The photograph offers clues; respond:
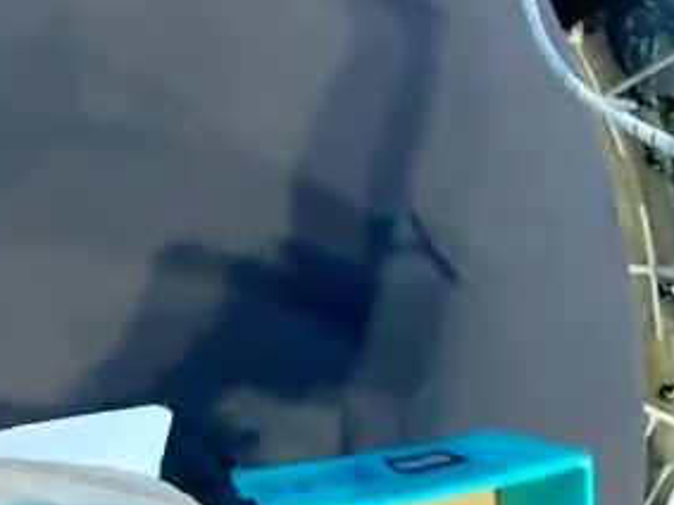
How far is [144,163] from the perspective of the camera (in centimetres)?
42.3

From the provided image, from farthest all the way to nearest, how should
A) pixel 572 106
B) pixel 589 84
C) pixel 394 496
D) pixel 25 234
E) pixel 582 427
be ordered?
pixel 589 84 → pixel 572 106 → pixel 582 427 → pixel 25 234 → pixel 394 496

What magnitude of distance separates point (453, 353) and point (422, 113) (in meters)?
0.24

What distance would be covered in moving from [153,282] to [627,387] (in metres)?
0.52

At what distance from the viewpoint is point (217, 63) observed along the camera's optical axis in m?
0.46

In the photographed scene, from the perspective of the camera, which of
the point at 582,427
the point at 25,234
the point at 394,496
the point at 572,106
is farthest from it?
the point at 572,106

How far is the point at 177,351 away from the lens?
15.48 inches

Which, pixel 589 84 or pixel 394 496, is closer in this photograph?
pixel 394 496

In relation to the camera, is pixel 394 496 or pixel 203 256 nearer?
pixel 394 496

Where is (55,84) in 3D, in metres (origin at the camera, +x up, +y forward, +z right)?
(0.182, 0.421, -0.260)

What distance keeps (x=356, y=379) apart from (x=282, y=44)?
1.110ft

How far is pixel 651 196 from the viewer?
1659 millimetres

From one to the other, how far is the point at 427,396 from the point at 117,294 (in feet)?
0.94

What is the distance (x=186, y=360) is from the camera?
39.3cm

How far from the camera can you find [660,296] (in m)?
1.57

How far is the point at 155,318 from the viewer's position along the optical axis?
0.40 metres

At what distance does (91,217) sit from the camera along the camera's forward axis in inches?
15.79

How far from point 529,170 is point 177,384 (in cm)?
42.2

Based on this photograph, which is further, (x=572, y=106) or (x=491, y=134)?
(x=572, y=106)

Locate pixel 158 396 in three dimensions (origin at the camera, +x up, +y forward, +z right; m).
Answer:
(-0.114, 0.380, -0.146)

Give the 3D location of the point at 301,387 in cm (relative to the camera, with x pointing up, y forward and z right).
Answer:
(-11.3, 41.2, -3.0)

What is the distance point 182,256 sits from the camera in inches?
16.24

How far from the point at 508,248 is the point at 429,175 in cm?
10.7
